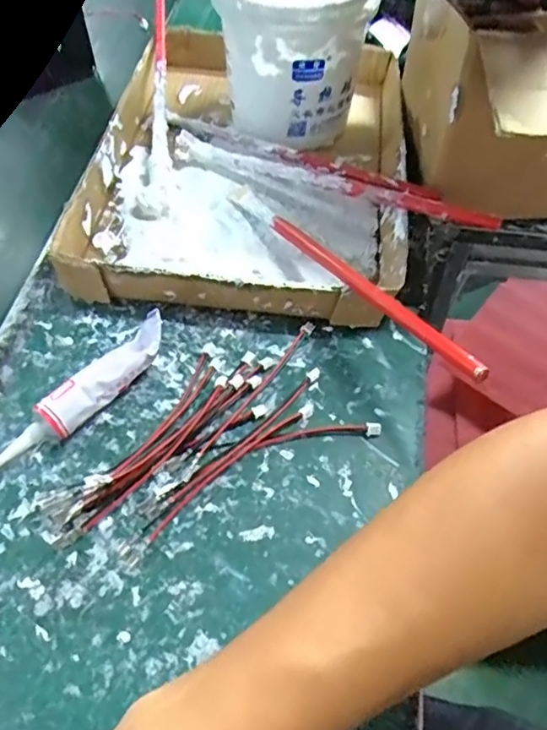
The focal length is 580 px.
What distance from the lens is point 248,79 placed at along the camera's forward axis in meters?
0.471

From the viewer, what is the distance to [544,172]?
0.420 m

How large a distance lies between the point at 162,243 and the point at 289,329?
0.397ft

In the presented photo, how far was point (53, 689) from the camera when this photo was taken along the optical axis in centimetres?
27.5

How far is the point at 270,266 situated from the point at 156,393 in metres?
0.128

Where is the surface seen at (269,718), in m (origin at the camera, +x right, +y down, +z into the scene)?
(-0.001, 0.115, 0.189)

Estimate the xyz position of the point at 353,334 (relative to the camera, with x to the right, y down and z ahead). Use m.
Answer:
(0.054, -0.021, 0.391)

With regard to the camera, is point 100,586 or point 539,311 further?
point 539,311

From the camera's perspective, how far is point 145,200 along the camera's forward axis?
44.8 cm

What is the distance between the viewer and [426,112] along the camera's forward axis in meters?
0.442

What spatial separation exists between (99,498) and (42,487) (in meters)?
0.037

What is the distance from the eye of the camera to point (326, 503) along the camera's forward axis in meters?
0.325

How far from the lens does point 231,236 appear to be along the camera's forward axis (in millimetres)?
445

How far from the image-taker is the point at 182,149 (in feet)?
1.600

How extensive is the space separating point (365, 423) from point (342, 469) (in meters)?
0.032

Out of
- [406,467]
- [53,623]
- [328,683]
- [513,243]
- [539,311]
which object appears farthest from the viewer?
[539,311]

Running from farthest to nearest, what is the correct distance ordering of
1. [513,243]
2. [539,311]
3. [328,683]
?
1. [539,311]
2. [513,243]
3. [328,683]

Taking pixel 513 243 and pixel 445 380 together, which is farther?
pixel 445 380

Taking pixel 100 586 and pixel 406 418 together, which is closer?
pixel 100 586

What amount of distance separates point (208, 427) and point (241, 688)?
17.4cm

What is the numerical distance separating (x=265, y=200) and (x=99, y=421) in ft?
0.739

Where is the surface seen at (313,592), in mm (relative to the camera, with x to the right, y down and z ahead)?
(15, 85, 219)

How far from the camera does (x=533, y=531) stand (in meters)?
0.210
